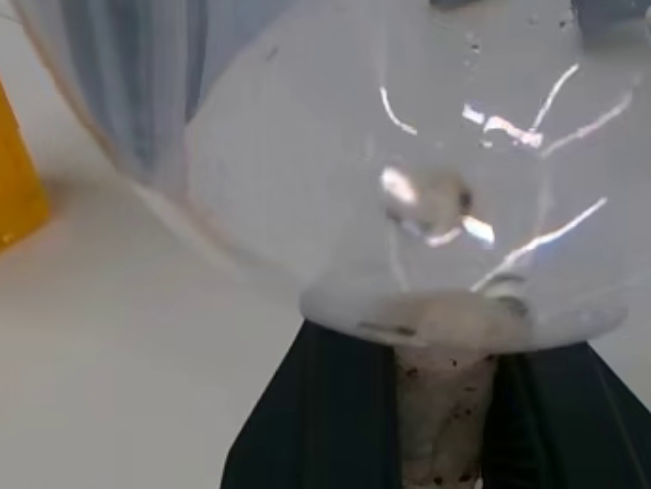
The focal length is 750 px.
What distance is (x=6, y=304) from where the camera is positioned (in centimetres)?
22.1

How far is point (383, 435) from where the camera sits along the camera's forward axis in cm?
6.4

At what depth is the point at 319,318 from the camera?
0.07m

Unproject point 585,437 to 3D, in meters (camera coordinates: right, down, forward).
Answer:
(0.023, 0.017, 0.064)

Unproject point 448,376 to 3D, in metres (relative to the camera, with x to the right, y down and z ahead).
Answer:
(0.012, 0.013, 0.072)

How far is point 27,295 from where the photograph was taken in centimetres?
22.3

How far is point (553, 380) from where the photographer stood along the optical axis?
6.8cm

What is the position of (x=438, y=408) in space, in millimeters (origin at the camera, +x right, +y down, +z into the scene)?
(12, 17, 74)

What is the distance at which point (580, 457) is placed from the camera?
6.2 cm

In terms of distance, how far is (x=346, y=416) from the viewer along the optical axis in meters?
0.07

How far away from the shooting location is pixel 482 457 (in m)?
0.08

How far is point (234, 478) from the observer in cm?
6.3
